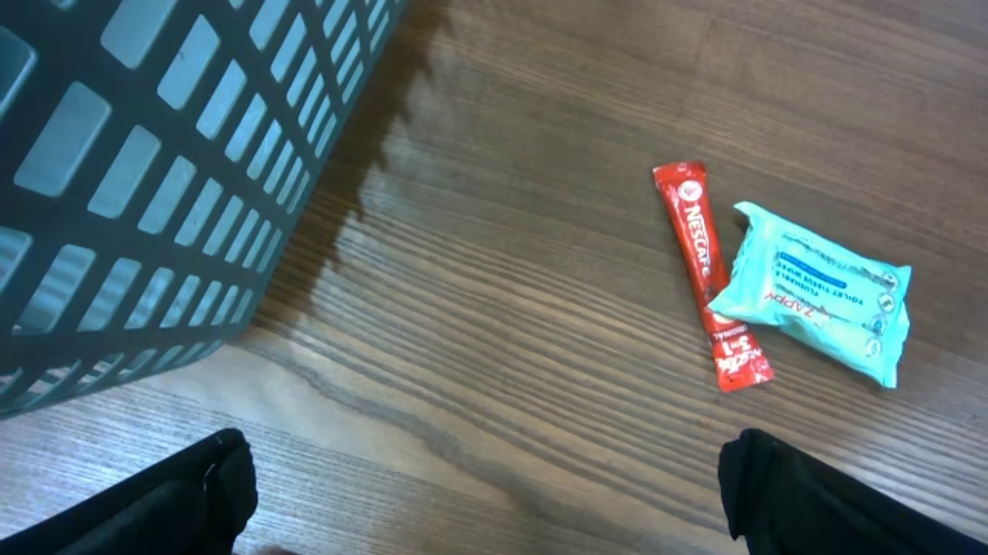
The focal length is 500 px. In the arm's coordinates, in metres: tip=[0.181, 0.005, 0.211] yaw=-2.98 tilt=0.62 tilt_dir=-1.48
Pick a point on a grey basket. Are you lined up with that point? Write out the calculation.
Grey basket: pixel (176, 99)
Going straight down, the gripper lands at: (475, 387)
Offset right in the image ≈ -0.094 m
Offset up in the image ≈ 0.094 m
Image right, in the arm's axes = (cos(yaw), sin(yaw)) = (cos(-2.98), sin(-2.98)) = (-0.987, -0.161)
Image up, in the arm's axes = (-sin(yaw), cos(yaw)) = (0.161, -0.987)
Move = offset right × image right + offset up × image up = -0.094 × (-0.987, -0.161) + 0.094 × (0.161, -0.987) = (0.108, -0.078) m
Target = tip + move = (0.181, 0.005) + (0.108, -0.078) = (0.289, -0.073) m
Distance to move = √(0.108² + (-0.078)²) = 0.133 m
Lined up (within 0.02 m)? 0.133 ≥ 0.02, so no
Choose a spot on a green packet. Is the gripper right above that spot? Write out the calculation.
Green packet: pixel (808, 287)
Going straight down, the gripper lands at: (475, 387)
Offset right in the image ≈ 0.203 m
Offset up in the image ≈ 0.064 m
Image right, in the arm's axes = (cos(yaw), sin(yaw)) = (cos(-2.98), sin(-2.98)) = (-0.987, -0.161)
Image up, in the arm's axes = (-sin(yaw), cos(yaw)) = (0.161, -0.987)
Move = offset right × image right + offset up × image up = 0.203 × (-0.987, -0.161) + 0.064 × (0.161, -0.987) = (-0.190, -0.096) m
Target = tip + move = (0.181, 0.005) + (-0.190, -0.096) = (-0.009, -0.091) m
Distance to move = √((-0.190)² + (-0.096)²) = 0.213 m
Lined up (within 0.02 m)? 0.213 ≥ 0.02, so no
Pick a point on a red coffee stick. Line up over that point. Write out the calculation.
Red coffee stick: pixel (681, 178)
Going straight down, the gripper lands at: (475, 387)
Offset right in the image ≈ 0.135 m
Offset up in the image ≈ 0.140 m
Image right, in the arm's axes = (cos(yaw), sin(yaw)) = (cos(-2.98), sin(-2.98)) = (-0.987, -0.161)
Image up, in the arm's axes = (-sin(yaw), cos(yaw)) = (0.161, -0.987)
Move = offset right × image right + offset up × image up = 0.135 × (-0.987, -0.161) + 0.140 × (0.161, -0.987) = (-0.111, -0.160) m
Target = tip + move = (0.181, 0.005) + (-0.111, -0.160) = (0.070, -0.155) m
Distance to move = √((-0.111)² + (-0.160)²) = 0.195 m
Lined up before the move (within 0.02 m)? 0.195 ≥ 0.02, so no
